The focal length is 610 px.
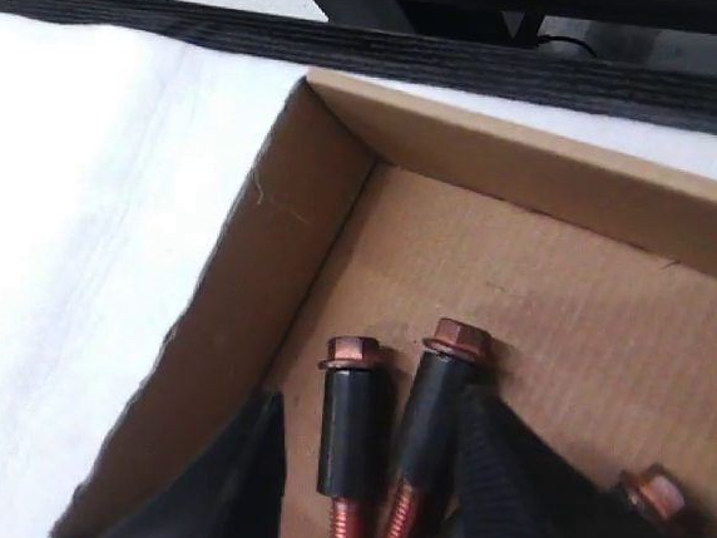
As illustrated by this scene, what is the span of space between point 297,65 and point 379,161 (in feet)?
0.22

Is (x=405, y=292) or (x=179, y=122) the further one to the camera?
(x=179, y=122)

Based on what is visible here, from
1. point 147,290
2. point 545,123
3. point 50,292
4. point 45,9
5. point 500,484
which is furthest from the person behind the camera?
point 45,9

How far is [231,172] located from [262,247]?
0.272ft

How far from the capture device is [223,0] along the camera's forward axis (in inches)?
11.04

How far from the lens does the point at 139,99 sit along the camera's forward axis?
291 mm

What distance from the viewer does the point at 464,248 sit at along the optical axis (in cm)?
19.3

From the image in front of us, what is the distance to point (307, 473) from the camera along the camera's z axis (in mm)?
198

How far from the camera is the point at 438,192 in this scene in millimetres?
201

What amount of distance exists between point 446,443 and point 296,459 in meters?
0.06

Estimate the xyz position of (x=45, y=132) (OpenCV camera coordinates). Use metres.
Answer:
(-0.162, -0.071, 0.321)

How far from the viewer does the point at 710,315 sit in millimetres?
158

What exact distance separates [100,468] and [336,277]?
0.296 ft

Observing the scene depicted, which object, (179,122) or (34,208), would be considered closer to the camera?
(179,122)

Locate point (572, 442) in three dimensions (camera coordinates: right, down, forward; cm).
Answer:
(5.7, 4.6, 16.5)

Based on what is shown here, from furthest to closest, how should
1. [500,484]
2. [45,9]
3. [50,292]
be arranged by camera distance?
[45,9] > [50,292] > [500,484]

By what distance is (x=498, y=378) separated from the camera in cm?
17.8

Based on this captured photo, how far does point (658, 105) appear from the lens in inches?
6.84

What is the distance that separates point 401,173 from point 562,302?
2.74 inches

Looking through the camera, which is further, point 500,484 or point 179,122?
point 179,122

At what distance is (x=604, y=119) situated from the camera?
182 mm

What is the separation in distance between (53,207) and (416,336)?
204 mm

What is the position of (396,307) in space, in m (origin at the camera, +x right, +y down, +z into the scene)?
(0.012, 0.012, 0.198)
